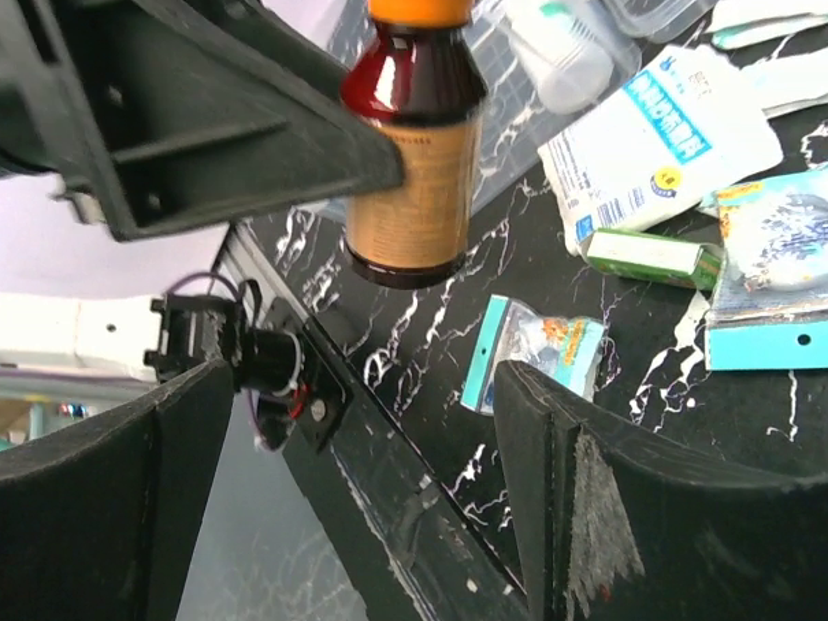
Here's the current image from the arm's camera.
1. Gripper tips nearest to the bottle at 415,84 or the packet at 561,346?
the bottle
